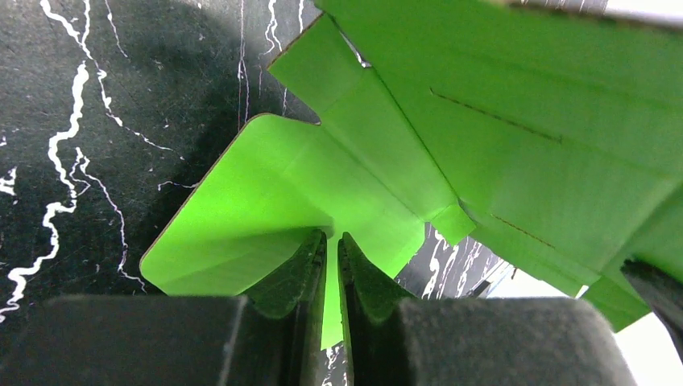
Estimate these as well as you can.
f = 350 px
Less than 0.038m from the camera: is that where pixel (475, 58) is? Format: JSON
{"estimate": false}
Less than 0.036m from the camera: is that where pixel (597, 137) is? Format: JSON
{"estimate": false}
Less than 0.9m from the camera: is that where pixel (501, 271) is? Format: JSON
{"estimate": true}
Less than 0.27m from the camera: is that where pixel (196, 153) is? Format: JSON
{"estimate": true}
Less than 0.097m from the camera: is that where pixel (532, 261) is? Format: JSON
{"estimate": false}
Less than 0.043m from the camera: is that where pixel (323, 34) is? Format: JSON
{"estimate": false}
